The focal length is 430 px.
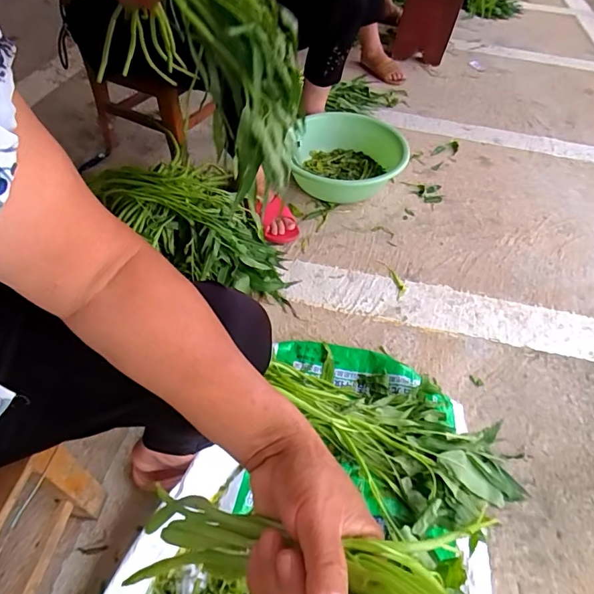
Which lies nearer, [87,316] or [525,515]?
[87,316]

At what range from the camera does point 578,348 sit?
90.5cm

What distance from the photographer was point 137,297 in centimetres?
31.5

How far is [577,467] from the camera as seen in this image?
0.756 m

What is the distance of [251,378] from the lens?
31.8cm

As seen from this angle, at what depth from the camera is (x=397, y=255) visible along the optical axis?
104.4 cm

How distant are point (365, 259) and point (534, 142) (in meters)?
0.817

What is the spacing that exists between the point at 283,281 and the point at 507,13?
1.987m

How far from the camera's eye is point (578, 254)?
106.0cm

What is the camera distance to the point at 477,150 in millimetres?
1340

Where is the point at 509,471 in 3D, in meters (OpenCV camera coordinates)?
(0.363, 0.295, 0.747)

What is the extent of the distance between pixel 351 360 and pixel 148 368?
0.575 m

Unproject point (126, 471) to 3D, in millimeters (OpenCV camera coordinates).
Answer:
(-273, 279, 738)

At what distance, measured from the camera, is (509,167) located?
50.49 inches

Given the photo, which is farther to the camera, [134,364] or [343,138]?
[343,138]

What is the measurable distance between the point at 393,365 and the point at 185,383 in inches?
22.70

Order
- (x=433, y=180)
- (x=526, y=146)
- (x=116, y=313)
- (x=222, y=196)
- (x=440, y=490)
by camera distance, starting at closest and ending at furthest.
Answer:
(x=116, y=313)
(x=440, y=490)
(x=222, y=196)
(x=433, y=180)
(x=526, y=146)

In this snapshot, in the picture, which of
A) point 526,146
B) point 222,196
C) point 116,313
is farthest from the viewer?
point 526,146

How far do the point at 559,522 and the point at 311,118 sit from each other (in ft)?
3.672

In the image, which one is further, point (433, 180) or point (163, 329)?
point (433, 180)

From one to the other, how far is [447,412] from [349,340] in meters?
0.236

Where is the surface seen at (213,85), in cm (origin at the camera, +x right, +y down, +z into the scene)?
(-12.1, -30.9, 61.8)

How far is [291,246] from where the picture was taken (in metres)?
1.062
